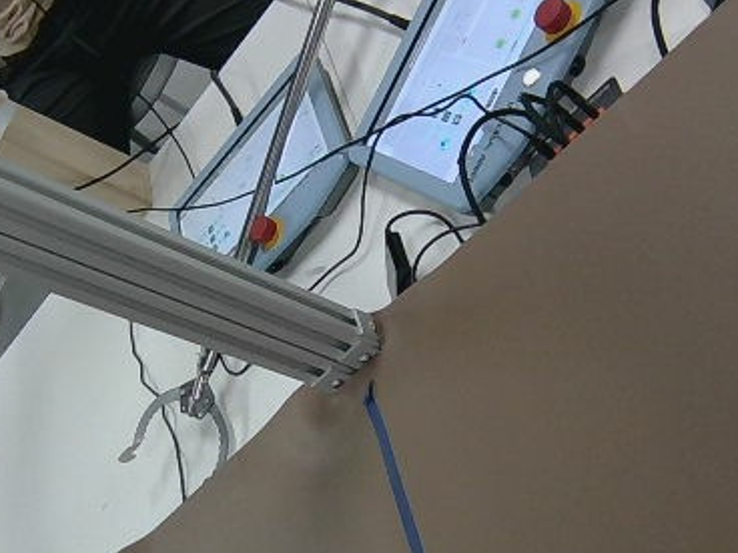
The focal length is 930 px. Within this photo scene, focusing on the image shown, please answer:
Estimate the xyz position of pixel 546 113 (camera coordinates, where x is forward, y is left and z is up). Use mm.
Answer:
(716, -133, 122)

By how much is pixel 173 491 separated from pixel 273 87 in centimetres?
49.1

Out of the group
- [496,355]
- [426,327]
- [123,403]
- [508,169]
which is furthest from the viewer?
[123,403]

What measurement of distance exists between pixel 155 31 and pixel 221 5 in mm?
128

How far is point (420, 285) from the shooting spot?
0.688 m

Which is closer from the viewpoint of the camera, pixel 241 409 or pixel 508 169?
pixel 508 169

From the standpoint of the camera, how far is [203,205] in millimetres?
1163

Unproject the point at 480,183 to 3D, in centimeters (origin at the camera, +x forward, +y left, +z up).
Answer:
(79.4, -9.3, 7.8)

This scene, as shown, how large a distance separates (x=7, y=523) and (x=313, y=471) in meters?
0.861

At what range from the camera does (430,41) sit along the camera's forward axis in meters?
0.918

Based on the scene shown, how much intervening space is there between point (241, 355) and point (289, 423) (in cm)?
11.5

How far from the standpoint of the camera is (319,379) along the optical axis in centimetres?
69.9

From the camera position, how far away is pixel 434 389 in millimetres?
644

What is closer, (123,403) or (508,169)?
(508,169)

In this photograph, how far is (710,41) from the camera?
0.576 meters

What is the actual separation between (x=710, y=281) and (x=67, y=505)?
3.243ft

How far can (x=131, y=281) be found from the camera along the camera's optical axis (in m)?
0.583

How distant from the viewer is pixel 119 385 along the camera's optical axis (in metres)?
1.236

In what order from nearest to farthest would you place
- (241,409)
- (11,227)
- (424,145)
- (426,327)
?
(11,227) < (426,327) < (424,145) < (241,409)

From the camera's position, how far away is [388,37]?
3.391ft

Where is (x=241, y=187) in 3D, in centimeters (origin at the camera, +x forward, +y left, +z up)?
(111.0, 15.2, 10.6)

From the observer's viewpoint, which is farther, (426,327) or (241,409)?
(241,409)

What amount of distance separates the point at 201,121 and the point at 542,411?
86.4 centimetres
